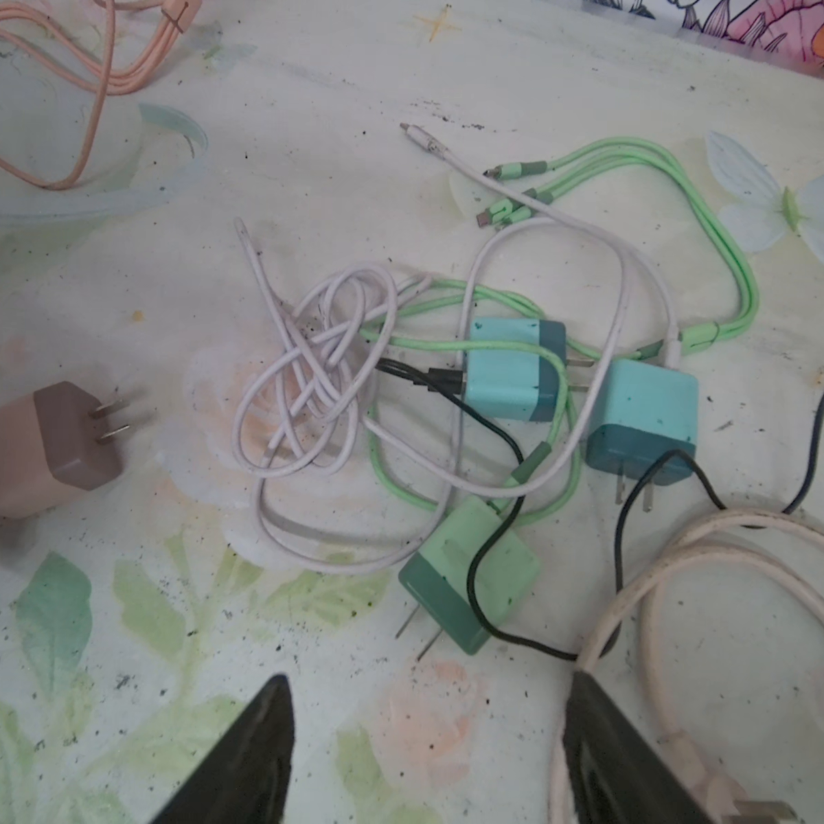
[request] If the plug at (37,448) were moved to the opposite side of the gripper, would it then be to the left of the gripper from the camera's view?
[reply] no
[request] If the plug were moved to the opposite side of the gripper, would it then be to the left of the gripper from the camera's view?
[reply] no
[request] With only rightward moves allowed in the camera's view, which of the teal adapter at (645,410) or the charger block at (435,570) should be moved to close the gap between them?
[reply] the charger block
[request] For a person standing where the camera is and facing the same way, which hand, left or right, is nearer to the teal adapter?
[reply] right
[request] In OpenGL-style texture coordinates with v = 0 at the bottom of the image, which has the greater v, the charger block at (435,570) or the teal adapter?
[reply] the teal adapter
